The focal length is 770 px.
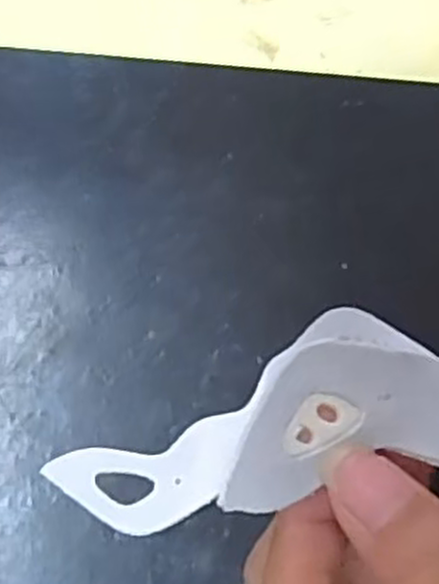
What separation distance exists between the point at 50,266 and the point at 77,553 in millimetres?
99

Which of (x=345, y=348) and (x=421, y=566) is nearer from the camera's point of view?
(x=421, y=566)

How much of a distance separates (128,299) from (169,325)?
0.68 inches

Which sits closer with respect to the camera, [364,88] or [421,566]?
[421,566]

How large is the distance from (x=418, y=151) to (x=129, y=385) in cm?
15.0

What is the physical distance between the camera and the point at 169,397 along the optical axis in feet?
0.874

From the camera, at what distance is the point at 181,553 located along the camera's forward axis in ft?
0.817

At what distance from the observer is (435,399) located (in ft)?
0.572

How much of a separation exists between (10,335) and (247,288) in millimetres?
87

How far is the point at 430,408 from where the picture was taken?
0.173 metres

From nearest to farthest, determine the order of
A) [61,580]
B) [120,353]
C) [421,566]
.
[421,566] → [61,580] → [120,353]

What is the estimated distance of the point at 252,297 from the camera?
0.283m

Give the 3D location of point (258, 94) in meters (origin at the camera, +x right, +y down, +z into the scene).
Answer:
(0.016, -0.081, 0.314)

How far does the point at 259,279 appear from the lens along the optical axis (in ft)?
0.938

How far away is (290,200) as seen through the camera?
299 mm

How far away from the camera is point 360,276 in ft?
0.950

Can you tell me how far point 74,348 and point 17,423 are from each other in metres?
0.032

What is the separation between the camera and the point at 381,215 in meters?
0.302

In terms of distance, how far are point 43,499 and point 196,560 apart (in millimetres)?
53

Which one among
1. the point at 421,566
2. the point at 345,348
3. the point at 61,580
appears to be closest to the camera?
the point at 421,566

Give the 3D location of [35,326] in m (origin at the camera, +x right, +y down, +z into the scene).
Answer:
(-0.065, 0.012, 0.270)

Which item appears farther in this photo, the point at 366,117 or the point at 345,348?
the point at 366,117

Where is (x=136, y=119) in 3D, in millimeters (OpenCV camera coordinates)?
(-33, -69, 302)
